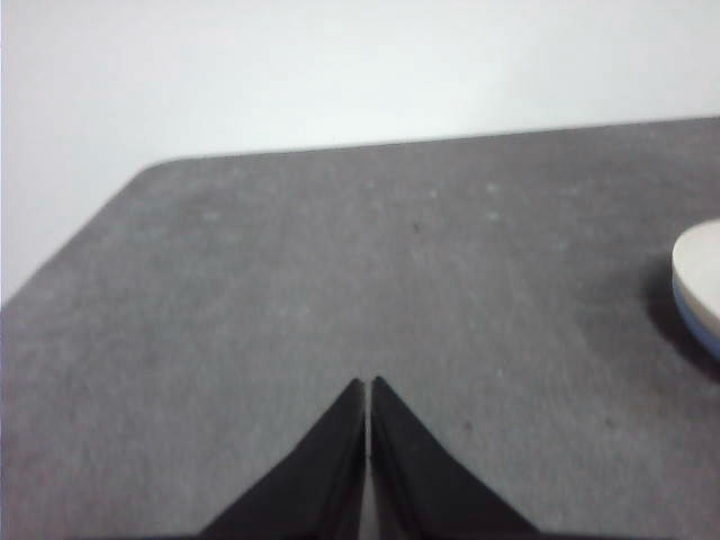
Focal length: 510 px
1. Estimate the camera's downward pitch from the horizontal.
31°
